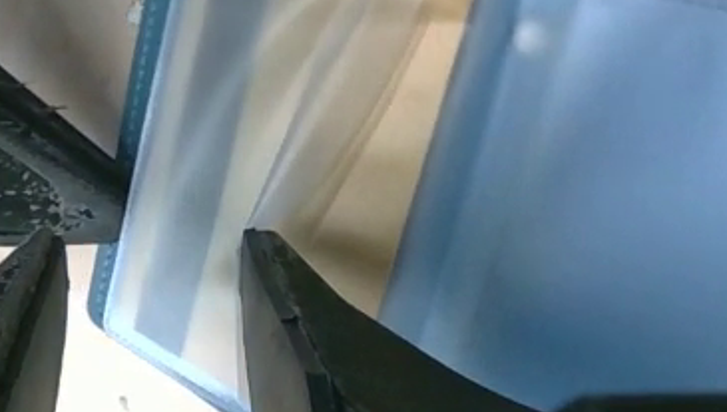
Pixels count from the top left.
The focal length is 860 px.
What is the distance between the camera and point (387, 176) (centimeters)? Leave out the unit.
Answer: 15.4
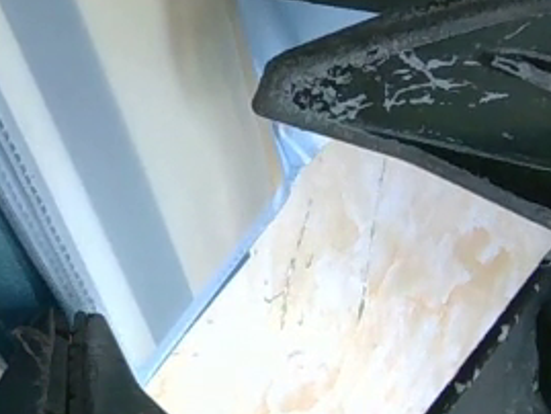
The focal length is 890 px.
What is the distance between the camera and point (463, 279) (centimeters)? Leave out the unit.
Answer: 31.3
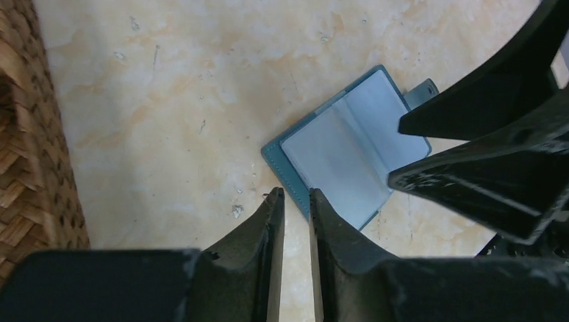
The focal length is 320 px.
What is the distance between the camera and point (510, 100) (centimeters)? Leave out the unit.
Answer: 19.0
